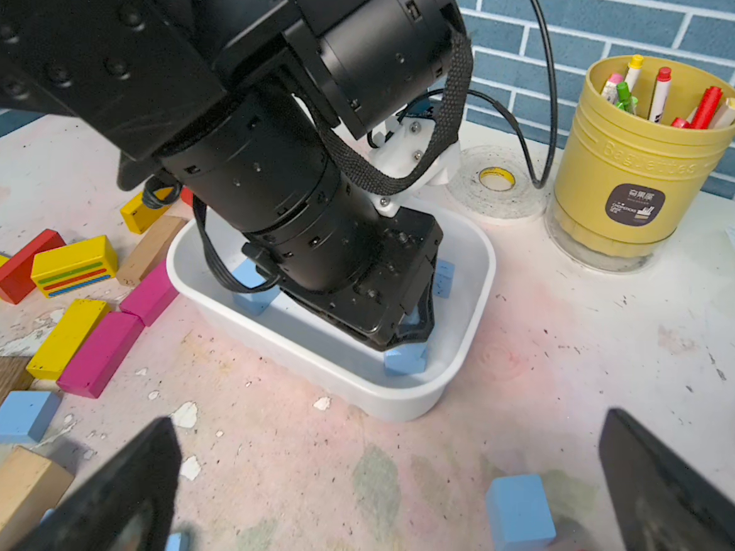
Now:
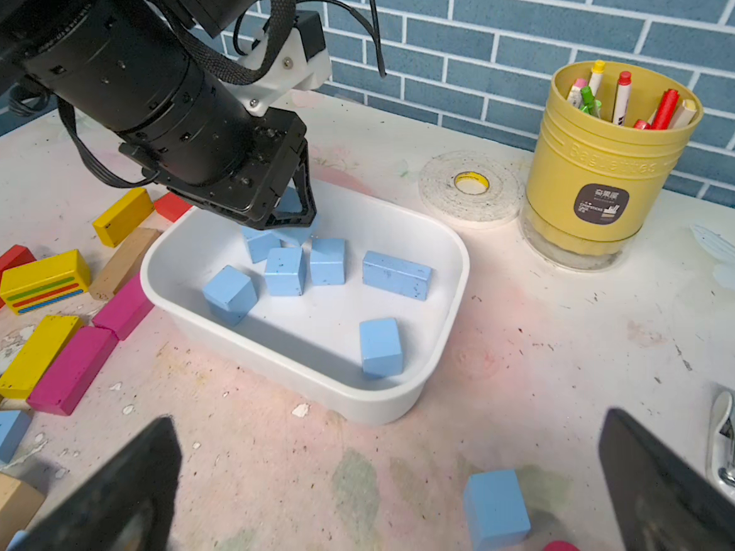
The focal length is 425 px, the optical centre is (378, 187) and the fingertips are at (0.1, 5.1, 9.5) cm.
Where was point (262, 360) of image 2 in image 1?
[285, 352]
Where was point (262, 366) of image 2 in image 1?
[285, 358]
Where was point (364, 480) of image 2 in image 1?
[385, 477]
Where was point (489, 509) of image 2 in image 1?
[514, 514]
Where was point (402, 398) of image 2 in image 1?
[425, 397]
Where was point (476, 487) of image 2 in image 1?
[500, 490]
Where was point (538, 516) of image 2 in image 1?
[563, 523]
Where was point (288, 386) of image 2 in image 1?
[310, 379]
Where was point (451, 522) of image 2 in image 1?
[473, 524]
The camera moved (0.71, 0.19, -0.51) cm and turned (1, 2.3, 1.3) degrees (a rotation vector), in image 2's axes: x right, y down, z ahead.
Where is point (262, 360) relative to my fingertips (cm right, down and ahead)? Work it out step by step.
In image 1: (285, 352)
Lens distortion: small
Without the rotation = (285, 352) rotated by (-1, -2.3, -1.3) degrees = (270, 365)
Parallax in x = 270 - 262 = 8 px, too small to triangulate
Depth: about 29.2 cm
Right of the camera: about -8.0 cm
Down from the camera: about 11.1 cm
Offset = (right, down, depth) - fingertips = (-8.0, 11.1, 29.2) - (0.1, 5.1, 9.5) = (-8.1, 6.0, 19.7) cm
Between the fingers? no
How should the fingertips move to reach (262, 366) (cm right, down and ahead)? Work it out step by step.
In image 1: (285, 358)
Lens distortion: small
Without the rotation = (285, 358) rotated by (-1, -2.3, -1.3) degrees = (270, 371)
Parallax in x = 270 - 262 = 8 px, too small to triangulate
Depth: about 31.6 cm
Right of the camera: about -8.7 cm
Down from the camera: about 12.4 cm
Offset = (right, down, depth) - fingertips = (-8.7, 12.4, 31.6) - (0.1, 5.1, 9.5) = (-8.8, 7.3, 22.1) cm
Between the fingers? no
